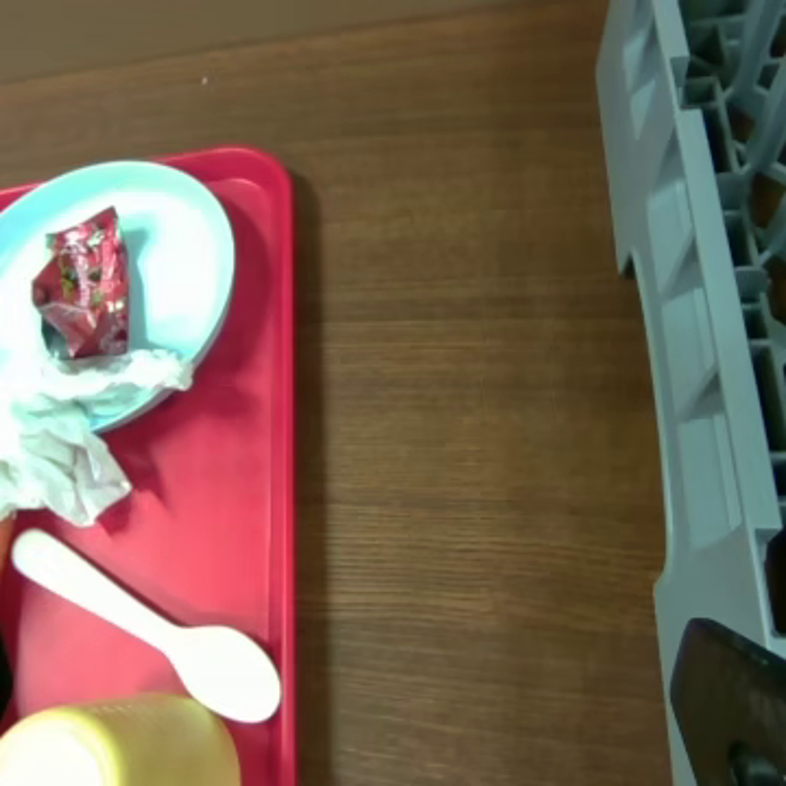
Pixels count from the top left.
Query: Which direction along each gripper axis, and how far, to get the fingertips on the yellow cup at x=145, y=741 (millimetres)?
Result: Left 65 mm; down 138 mm; forward 97 mm
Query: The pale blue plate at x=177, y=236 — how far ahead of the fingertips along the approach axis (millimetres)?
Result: 339 mm
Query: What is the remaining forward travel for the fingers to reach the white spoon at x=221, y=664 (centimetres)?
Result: 15.1 cm
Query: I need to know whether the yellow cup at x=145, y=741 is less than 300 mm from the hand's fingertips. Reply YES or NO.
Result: YES
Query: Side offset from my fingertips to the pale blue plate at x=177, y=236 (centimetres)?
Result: Left 9.3 cm
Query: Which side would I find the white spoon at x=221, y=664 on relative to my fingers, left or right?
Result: Left
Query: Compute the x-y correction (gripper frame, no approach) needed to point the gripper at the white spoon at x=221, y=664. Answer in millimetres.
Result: Left 48 mm; down 158 mm
